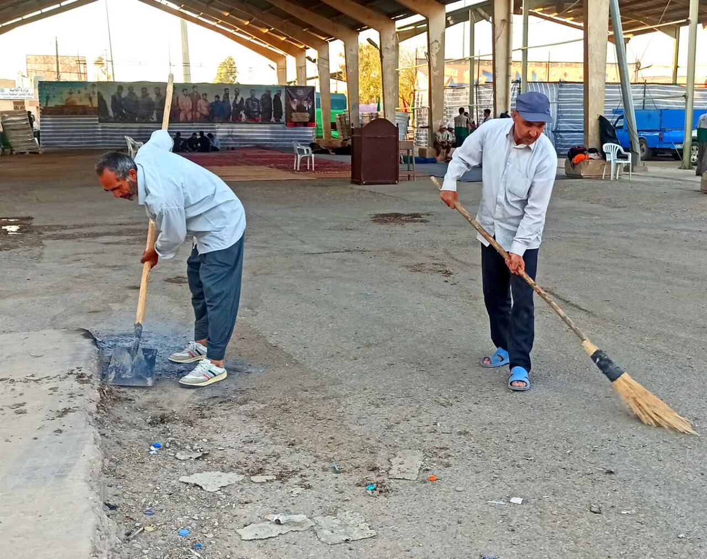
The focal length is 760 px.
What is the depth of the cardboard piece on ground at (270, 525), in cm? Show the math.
Endpoints: (238, 535), (310, 519)
Physical span: about 29.4 cm
Span in pixels = sqrt((310 - 238)^2 + (535 - 519)^2) = 74 px
Depth = focal length * physical span / span in pixels = 760 * 29.4 / 74 = 301.9 cm
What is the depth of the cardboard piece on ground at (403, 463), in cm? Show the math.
Endpoints: (390, 464), (422, 464)
Physical span: about 15.0 cm
Span in pixels = 422 - 390 = 32 px
Depth = focal length * physical span / span in pixels = 760 * 15.0 / 32 = 356.2 cm
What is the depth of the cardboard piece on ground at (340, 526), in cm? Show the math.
Endpoints: (315, 532), (368, 523)
Physical span: about 21.4 cm
Span in pixels = sqrt((368 - 315)^2 + (532 - 523)^2) = 54 px
Depth = focal length * physical span / span in pixels = 760 * 21.4 / 54 = 301.2 cm
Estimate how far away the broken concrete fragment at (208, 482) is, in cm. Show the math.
Endpoints: (179, 479), (243, 479)
Physical span: about 28.9 cm
Span in pixels = 243 - 179 = 64 px
Depth = focal length * physical span / span in pixels = 760 * 28.9 / 64 = 343.2 cm
